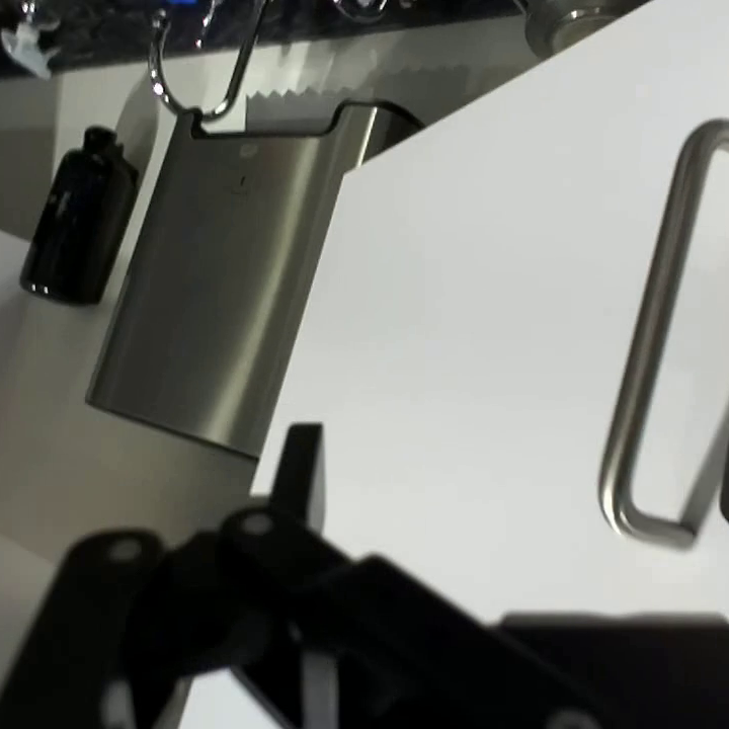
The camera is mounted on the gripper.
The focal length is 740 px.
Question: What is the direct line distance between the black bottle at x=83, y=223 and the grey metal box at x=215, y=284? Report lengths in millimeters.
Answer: 526 millimeters

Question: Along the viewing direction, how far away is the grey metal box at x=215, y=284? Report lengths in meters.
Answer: 0.814 meters

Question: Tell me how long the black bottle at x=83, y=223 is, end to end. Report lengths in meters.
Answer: 0.305 meters

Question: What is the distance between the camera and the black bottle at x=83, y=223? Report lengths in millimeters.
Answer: 1217 millimeters

